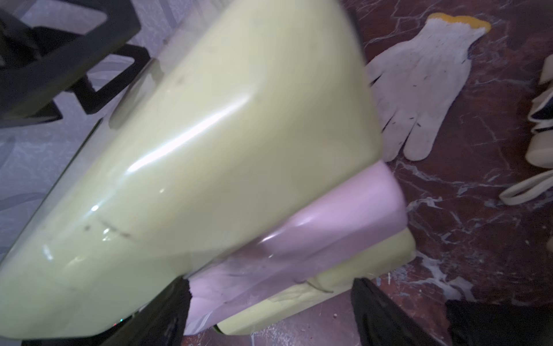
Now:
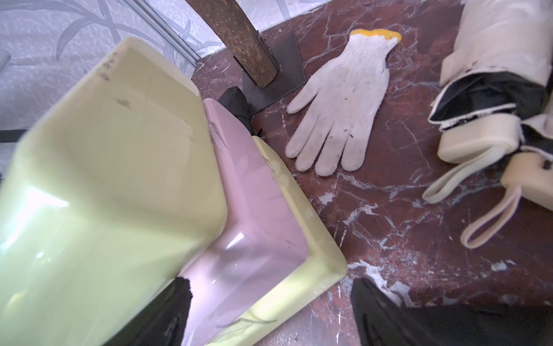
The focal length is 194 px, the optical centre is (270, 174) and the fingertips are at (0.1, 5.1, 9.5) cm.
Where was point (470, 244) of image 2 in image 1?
out of view
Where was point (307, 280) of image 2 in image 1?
[375, 258]
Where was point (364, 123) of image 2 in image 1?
[436, 114]
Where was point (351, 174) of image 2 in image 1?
[413, 164]
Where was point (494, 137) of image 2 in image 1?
out of view
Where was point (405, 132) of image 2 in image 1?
[483, 129]
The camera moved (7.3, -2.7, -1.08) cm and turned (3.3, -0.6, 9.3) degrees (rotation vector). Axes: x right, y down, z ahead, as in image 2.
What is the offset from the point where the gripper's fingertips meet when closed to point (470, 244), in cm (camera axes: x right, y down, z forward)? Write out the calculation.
Match in image 1: out of view, so can't triangulate
Depth ≈ 16.3 cm
Right of the camera ≈ 16.9 cm
Down from the camera ≈ 5.5 cm
From the fingertips = (right, down, depth) - fingertips = (16.9, 5.5, 16.3) - (0.1, 5.1, 9.5) = (16.8, 0.4, 6.8) cm
Would closing now pinch that exact spot? no
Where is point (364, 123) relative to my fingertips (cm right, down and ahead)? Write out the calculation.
Match in image 1: (436, 114)
Lens distortion: small
Corrected for the turn = (436, 114) rotated by (-3.3, 0.6, -9.3) degrees = (425, 100)
Parallax in x = 425 - 364 = 61 px
Pixels from centre = 425 - 270 = 155 px
Depth = (focal length · move right - pixels from centre · move ahead) / parallax = (194 · 7.3 - 155 · (-1.08)) / 61 = (1416.2 - (-167.4)) / 61 = 1583.6 / 61 = 26.0 cm
Right of the camera ≈ 12.7 cm
Down from the camera ≈ -6.3 cm
From the fingertips = (right, down, depth) - fingertips = (12.7, -6.3, 26.0) - (0.1, 5.1, 9.5) = (12.6, -11.4, 16.5) cm
Would closing now pinch that exact spot? no
